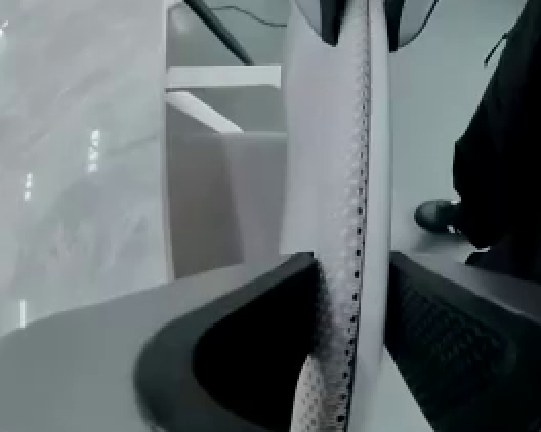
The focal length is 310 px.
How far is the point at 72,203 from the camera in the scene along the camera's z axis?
323 mm

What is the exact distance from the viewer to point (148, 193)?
0.947ft

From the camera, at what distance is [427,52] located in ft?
3.324

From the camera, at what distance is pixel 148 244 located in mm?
277

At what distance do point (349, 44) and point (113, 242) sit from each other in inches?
10.50

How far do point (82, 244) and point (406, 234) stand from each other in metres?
0.883

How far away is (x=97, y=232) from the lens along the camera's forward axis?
0.300m

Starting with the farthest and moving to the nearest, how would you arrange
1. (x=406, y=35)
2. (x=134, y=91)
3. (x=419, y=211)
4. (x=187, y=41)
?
1. (x=187, y=41)
2. (x=419, y=211)
3. (x=134, y=91)
4. (x=406, y=35)

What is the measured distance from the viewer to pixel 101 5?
0.431 m

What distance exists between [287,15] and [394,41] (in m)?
1.445

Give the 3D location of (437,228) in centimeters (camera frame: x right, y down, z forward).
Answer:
(49.4, 6.2, 87.9)

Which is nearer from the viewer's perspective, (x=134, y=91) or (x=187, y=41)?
(x=134, y=91)

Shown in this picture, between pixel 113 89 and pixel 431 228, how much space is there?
2.924ft

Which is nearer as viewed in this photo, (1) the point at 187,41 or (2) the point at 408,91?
(2) the point at 408,91

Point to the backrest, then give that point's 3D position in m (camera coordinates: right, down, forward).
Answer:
(357, 64), at (0.034, -0.060, 0.112)

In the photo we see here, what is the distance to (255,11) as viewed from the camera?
134.2 centimetres

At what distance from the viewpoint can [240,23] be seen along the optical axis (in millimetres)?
1350

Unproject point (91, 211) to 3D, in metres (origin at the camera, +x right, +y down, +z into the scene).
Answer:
(-0.177, 0.005, 0.310)
